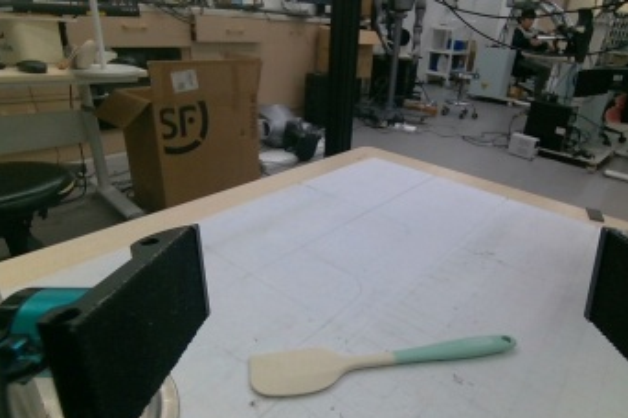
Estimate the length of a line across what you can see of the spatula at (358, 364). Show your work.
Actual span ≈ 20.7 cm
Opposite edges: (248, 378), (512, 347)
Span in the image = √((512 - 248)² + (378 - 347)²) = 266 px
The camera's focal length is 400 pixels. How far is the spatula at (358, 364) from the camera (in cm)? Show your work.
Distance = focal length · actual span / span in the image = 400 · 20.7 / 266 = 31.1 cm
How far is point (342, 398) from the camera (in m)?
0.271
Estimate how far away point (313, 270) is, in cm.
40.5
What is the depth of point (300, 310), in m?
0.348
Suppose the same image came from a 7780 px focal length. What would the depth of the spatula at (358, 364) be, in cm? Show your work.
Distance = focal length · actual span / span in the image = 7780 · 20.7 / 266 = 605.4 cm
